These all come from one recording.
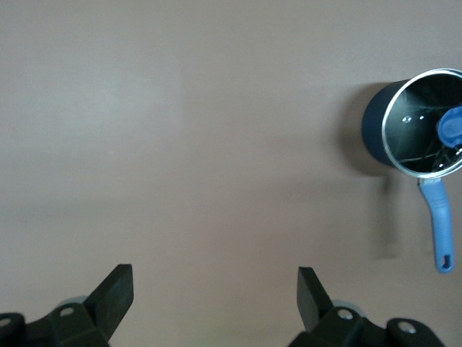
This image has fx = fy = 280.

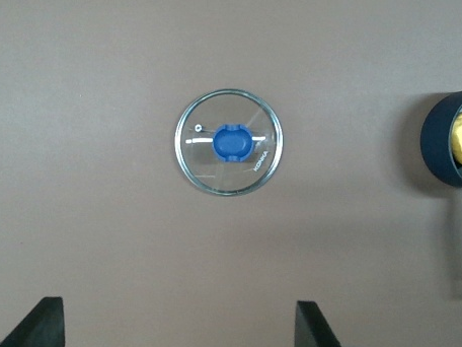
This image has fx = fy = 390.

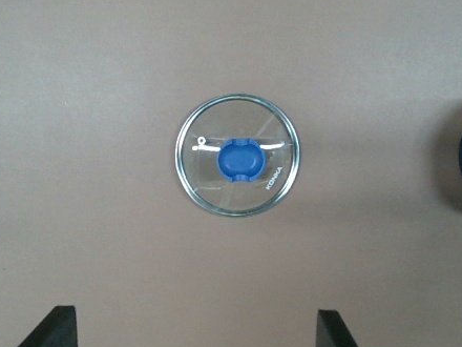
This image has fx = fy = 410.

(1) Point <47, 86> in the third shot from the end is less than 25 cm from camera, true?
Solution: no
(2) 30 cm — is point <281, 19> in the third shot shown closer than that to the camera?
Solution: no
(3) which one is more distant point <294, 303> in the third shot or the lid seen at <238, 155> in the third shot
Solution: It's point <294, 303> in the third shot.
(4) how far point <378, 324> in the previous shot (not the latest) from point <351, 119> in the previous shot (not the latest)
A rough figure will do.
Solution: Close to 36 cm.
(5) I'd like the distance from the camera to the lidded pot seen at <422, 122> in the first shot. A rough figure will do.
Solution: About 51 cm.
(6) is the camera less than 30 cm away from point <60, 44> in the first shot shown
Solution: no
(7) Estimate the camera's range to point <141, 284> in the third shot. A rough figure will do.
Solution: Approximately 59 cm.
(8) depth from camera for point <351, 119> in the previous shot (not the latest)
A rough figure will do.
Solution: Roughly 66 cm from the viewpoint.
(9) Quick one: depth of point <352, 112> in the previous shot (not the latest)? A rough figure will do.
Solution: About 66 cm.
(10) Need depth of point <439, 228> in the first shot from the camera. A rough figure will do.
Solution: Roughly 48 cm.
